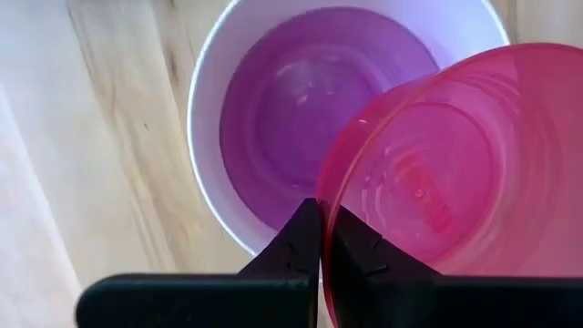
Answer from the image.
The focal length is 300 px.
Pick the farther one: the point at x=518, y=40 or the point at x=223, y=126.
the point at x=518, y=40

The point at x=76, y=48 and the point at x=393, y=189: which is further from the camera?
the point at x=76, y=48

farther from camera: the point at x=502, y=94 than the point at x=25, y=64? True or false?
false

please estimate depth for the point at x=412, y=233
approx. 139 mm

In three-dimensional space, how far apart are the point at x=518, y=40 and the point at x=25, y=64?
approx. 318 mm

